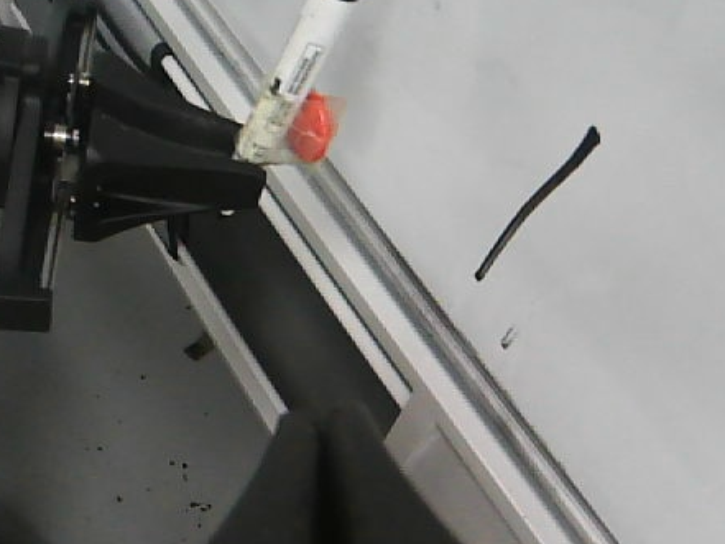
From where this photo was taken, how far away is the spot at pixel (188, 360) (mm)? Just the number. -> 1222
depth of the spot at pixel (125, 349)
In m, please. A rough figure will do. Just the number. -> 1.21
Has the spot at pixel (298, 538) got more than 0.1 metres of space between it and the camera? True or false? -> false
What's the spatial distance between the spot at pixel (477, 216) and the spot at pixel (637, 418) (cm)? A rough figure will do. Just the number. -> 9
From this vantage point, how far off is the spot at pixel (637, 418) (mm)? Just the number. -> 273
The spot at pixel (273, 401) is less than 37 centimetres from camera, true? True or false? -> false
